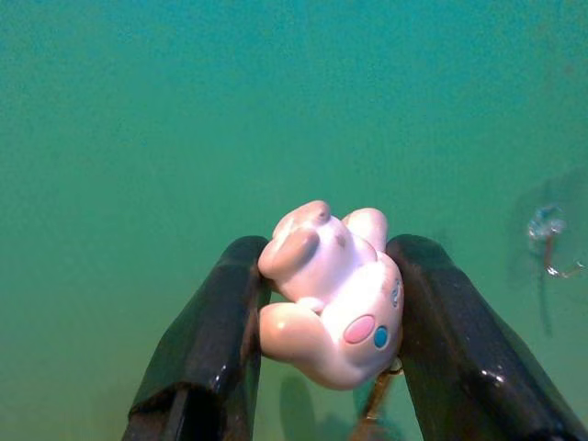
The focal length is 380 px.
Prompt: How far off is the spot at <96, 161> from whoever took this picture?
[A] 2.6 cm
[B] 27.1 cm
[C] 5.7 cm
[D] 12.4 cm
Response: [D] 12.4 cm

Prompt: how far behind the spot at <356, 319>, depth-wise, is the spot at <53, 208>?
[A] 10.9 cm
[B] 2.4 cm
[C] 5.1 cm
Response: [C] 5.1 cm

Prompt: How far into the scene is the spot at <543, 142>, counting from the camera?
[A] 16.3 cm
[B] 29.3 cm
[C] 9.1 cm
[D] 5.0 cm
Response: [A] 16.3 cm

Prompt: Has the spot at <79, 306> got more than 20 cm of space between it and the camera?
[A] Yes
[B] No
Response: [B] No

